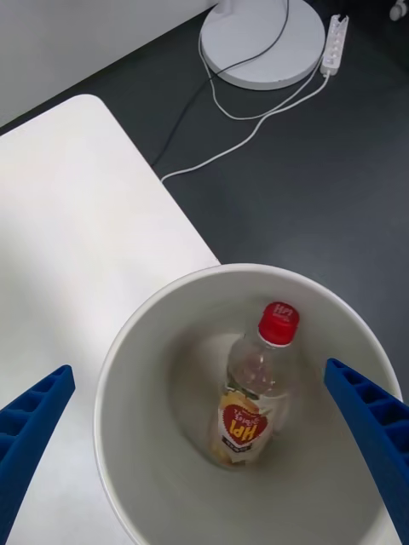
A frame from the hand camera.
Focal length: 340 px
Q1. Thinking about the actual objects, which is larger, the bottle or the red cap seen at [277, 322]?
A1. bottle

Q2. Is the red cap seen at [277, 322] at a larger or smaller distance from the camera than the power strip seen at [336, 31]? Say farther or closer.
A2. closer

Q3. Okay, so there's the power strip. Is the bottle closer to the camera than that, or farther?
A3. closer

